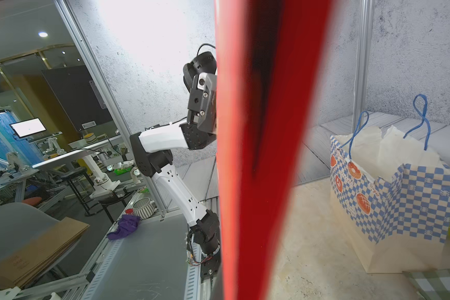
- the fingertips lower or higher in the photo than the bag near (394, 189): lower
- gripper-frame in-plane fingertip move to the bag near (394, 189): right 0.33 meters, down 0.11 meters
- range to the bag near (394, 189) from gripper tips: 0.42 meters
